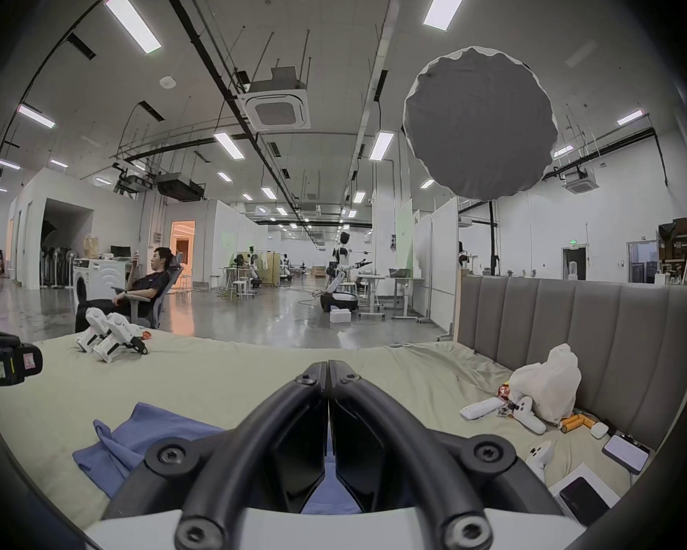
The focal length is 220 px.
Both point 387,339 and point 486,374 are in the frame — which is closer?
point 486,374

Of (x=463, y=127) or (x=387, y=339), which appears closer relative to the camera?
(x=463, y=127)

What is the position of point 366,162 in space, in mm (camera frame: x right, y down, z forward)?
(759, -3546, 6449)

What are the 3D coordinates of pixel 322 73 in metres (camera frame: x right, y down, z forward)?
(-0.394, -4.220, 3.389)

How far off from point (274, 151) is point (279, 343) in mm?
6403

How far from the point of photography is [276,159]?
6746 millimetres

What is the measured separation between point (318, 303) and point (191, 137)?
18.860 feet

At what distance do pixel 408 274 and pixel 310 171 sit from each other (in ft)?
18.52

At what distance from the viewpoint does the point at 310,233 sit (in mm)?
7191

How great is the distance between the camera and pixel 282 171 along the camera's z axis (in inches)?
288.01

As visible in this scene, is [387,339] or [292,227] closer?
[387,339]

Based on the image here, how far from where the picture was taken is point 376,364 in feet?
2.74

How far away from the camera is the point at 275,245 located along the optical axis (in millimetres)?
7346

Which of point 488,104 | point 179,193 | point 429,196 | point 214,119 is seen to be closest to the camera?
point 488,104

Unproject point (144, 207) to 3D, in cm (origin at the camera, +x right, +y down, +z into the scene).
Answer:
(-661.1, -219.2, 519.4)

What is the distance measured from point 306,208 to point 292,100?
4.99 meters

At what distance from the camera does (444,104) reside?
808mm

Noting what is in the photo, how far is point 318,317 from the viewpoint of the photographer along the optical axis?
3.81 metres

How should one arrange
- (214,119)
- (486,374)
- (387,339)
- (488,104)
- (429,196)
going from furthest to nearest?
(429,196), (214,119), (387,339), (488,104), (486,374)

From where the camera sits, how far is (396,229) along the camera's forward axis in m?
4.67

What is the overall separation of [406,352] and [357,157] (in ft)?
21.50

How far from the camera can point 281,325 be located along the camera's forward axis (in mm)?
3217

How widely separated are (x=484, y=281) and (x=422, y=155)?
0.72 meters
